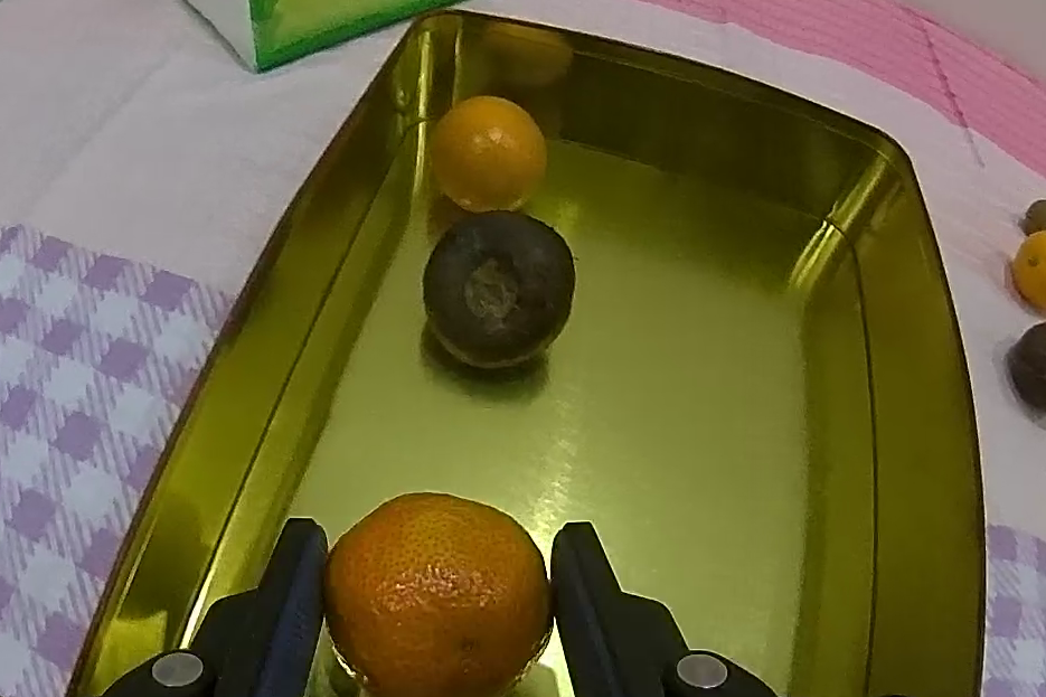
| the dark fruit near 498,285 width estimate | 39 mm |
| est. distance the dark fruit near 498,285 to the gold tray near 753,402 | 86 mm |
